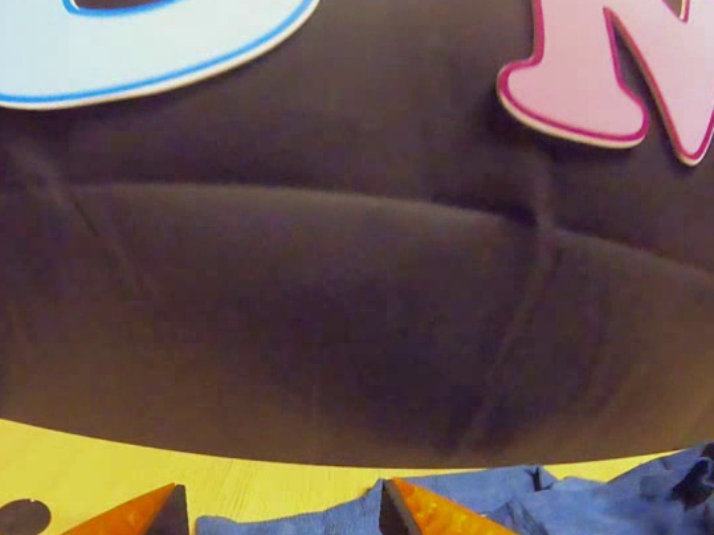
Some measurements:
What depth does the camera see the spot at 121,125 at, in inches?
Answer:
9.5 inches
From where this photo was taken, how far away is the spot at 368,150, in inches?
Answer:
10.6 inches
Of the spot at 194,364 and the spot at 200,191, which one is farther from the camera?
Answer:
The spot at 194,364
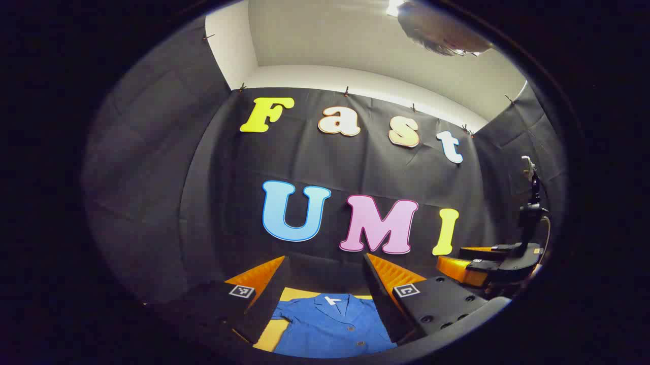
What depth does the camera see the spot at 286,88 at, in inches?
Answer:
33.5 inches
From where this photo was taken, how far away is the spot at 231,110, in inches?
Answer:
31.9 inches
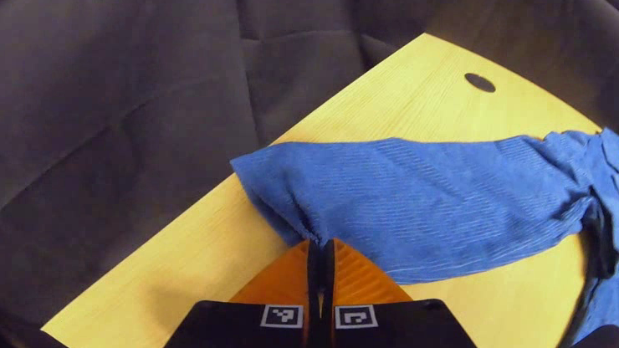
What depth does the camera see the spot at 271,206 at, in inches?
Answer:
7.1 inches
From where this photo was taken, how far away is the spot at 254,162, in inches?
Answer:
8.0 inches
